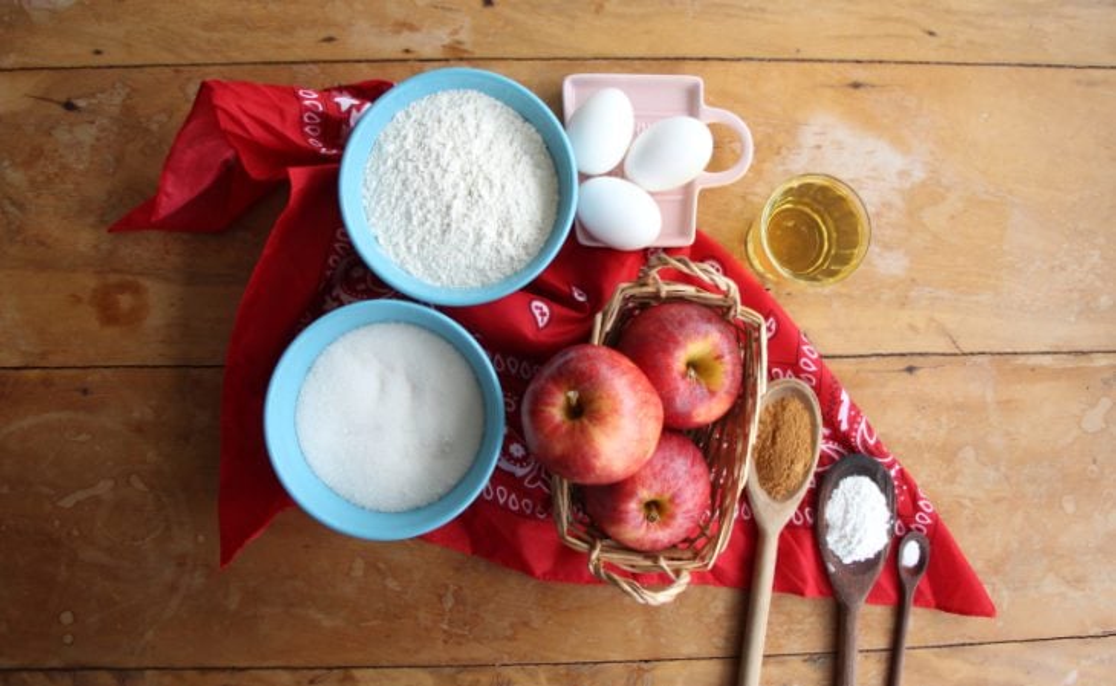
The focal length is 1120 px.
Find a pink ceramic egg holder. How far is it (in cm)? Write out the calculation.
Pixel: (650, 112)
Edge pixels: (622, 74), (696, 236)
Span in the image = sqrt((696 - 622)**2 + (236 - 74)**2) = 178 px
Actual span ~ 10.6 cm
Depth = focal length * actual span / span in the image = 1120 * 10.6 / 178 = 66.7 cm
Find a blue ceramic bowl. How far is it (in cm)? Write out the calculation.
Pixel: (294, 453)
Edge pixels: (346, 306), (401, 538)
Span in the image = sqrt((401 - 346)**2 + (538 - 306)**2) = 238 px
Actual span ~ 13.3 cm
Depth = focal length * actual span / span in the image = 1120 * 13.3 / 238 = 62.6 cm
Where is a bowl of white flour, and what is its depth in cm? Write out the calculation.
Pixel: (459, 187)
Edge pixels: (361, 254), (557, 119)
Span in the image = sqrt((557 - 361)**2 + (254 - 119)**2) = 238 px
Actual span ~ 13.2 cm
Depth = focal length * actual span / span in the image = 1120 * 13.2 / 238 = 62.1 cm
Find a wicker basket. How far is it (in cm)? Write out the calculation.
Pixel: (711, 437)
Edge pixels: (644, 602), (708, 266)
Span in the image = sqrt((708 - 644)**2 + (602 - 266)**2) = 342 px
Actual span ~ 18.8 cm
Depth = focal length * actual span / span in the image = 1120 * 18.8 / 342 = 61.6 cm
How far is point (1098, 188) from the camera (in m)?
0.719
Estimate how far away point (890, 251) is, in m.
0.705
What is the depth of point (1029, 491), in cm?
71.0
